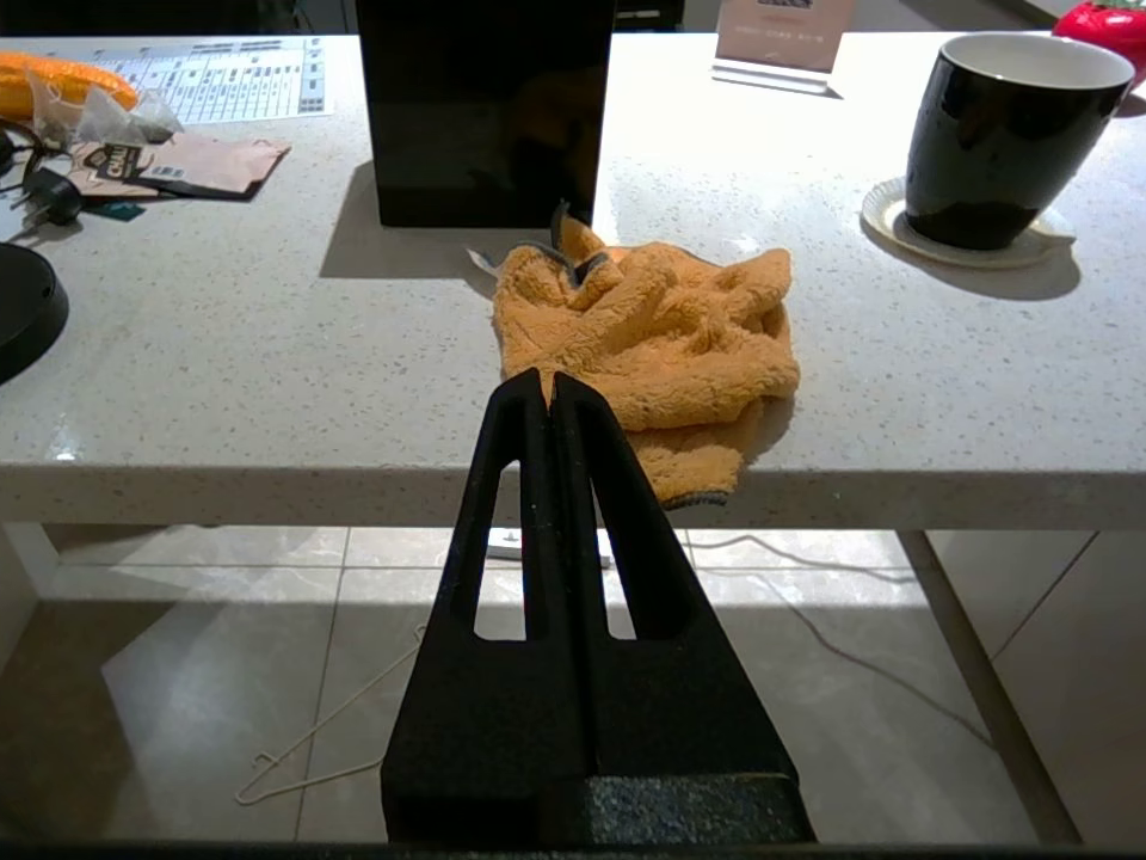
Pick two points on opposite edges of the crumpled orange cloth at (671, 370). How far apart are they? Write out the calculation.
Real size: about 13.8 cm
Edge pixels: (498, 342), (794, 390)
Size in the image = sqrt((794 - 498)^2 + (390 - 342)^2) = 300 px
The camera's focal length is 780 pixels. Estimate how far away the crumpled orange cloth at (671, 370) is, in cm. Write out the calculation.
Depth = focal length * real size / size in the image = 780 * 13.8 / 300 = 35.9 cm
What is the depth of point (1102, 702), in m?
0.945
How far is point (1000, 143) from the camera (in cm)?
41.3
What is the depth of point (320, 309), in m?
0.424
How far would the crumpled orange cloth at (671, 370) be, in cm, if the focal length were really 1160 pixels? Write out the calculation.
Depth = focal length * real size / size in the image = 1160 * 13.8 / 300 = 53.4 cm
